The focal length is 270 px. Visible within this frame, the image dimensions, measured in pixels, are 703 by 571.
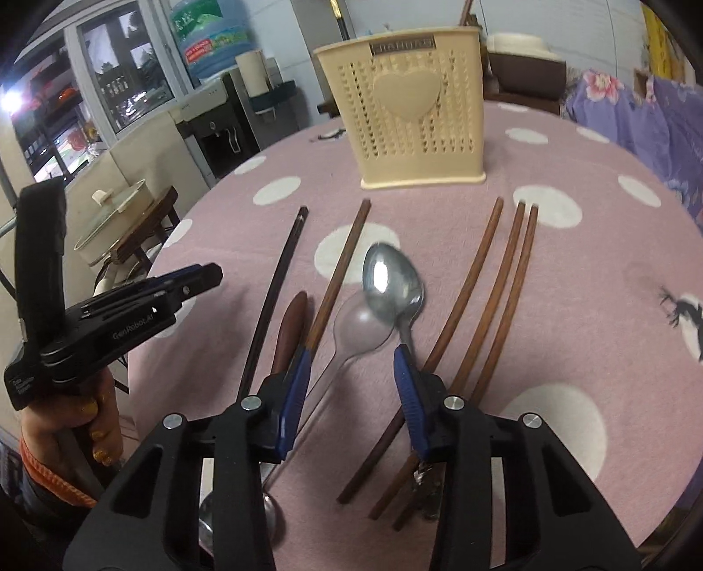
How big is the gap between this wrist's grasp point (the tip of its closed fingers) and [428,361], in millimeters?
40

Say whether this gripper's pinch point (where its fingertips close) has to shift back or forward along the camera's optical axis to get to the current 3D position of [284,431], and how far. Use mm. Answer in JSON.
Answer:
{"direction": "back", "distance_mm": 60}

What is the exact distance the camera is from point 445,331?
0.468ft

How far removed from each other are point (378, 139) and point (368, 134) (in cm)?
1.0

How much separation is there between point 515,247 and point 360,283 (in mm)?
116

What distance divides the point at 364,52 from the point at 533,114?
42.7 centimetres

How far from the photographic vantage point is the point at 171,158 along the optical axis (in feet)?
2.69

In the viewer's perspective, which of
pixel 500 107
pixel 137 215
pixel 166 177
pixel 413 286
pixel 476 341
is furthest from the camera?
pixel 166 177

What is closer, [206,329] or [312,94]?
[206,329]

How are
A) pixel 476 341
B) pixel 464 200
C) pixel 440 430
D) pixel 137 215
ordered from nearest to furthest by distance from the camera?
pixel 440 430
pixel 476 341
pixel 464 200
pixel 137 215

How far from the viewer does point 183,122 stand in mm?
794

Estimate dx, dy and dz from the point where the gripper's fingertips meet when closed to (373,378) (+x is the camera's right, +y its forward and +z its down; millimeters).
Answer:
(10, 10, 15)

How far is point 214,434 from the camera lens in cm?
6.3

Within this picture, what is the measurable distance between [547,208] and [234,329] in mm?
282

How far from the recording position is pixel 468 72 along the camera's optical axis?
154mm

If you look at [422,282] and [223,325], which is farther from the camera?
[223,325]

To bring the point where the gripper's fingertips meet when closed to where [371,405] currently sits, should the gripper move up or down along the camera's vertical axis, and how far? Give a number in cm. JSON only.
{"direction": "down", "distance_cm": 2.6}

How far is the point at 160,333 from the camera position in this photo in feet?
0.69

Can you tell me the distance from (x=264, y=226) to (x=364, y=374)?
0.664ft

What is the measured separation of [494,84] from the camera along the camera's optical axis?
58.4 centimetres

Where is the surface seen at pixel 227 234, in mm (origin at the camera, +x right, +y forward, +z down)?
(-148, 293, -58)

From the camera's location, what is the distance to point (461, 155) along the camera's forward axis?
22.0 centimetres

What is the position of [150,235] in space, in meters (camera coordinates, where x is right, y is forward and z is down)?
(-0.441, 0.462, -0.105)

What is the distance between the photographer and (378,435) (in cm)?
11.7

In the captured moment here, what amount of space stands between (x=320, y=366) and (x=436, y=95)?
0.23 m

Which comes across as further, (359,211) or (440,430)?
(359,211)

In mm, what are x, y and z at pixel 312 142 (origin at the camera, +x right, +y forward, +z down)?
(-74, 454, -265)
